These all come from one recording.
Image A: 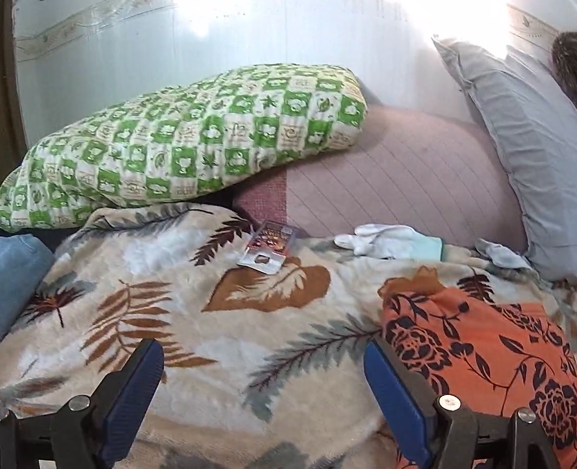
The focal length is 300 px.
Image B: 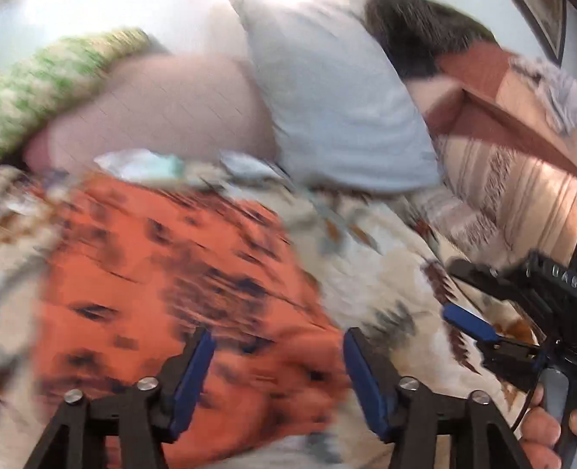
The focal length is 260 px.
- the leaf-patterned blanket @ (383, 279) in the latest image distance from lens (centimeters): 34.5
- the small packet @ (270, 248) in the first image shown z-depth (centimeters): 42.5
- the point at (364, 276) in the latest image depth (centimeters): 34.0
